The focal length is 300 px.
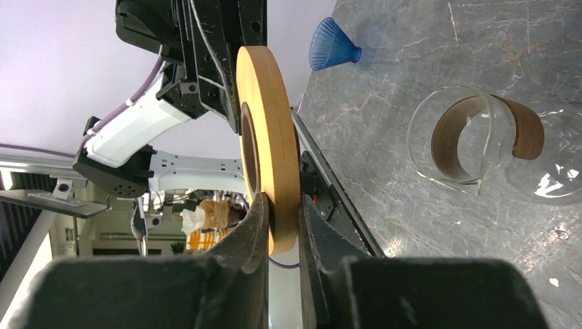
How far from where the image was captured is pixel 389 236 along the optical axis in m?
0.441

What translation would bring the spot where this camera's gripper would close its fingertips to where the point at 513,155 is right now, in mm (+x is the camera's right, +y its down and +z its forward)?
(154, -24, 50)

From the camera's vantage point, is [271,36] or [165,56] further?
[271,36]

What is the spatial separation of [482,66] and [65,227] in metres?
7.129

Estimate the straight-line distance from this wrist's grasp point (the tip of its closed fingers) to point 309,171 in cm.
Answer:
52.7

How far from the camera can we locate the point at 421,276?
0.033 metres

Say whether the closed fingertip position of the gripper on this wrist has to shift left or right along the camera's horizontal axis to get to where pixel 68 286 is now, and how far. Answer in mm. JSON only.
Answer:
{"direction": "left", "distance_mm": 22}

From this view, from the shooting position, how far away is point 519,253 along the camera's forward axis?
0.915ft

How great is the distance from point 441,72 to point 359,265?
0.421m

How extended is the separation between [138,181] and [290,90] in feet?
1.652

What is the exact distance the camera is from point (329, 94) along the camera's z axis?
660 millimetres

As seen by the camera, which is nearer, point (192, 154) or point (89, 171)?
point (89, 171)

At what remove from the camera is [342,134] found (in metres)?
0.594

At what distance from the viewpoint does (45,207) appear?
2.453 ft

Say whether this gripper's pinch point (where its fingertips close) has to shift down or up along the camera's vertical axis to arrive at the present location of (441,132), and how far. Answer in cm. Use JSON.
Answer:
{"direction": "up", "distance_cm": 4.6}

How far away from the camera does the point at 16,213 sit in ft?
12.985

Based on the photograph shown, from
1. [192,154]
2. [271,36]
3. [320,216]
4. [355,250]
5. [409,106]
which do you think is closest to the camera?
[355,250]

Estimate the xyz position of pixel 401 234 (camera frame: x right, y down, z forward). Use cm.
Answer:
(15.8, 9.9, 41.9)

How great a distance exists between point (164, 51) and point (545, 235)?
0.411m

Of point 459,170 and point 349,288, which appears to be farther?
point 459,170

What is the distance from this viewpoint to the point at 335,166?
60.6 cm

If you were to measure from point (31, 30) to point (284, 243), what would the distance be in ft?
2.612

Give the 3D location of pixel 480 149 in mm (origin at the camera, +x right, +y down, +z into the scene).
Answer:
(211, -18, 325)

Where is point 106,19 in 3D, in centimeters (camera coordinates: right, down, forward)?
(-40.0, -31.8, 63.9)

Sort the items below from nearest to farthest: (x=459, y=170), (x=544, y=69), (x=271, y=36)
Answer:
(x=459, y=170), (x=544, y=69), (x=271, y=36)

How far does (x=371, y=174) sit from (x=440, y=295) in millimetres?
480

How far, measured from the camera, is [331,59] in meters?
0.541
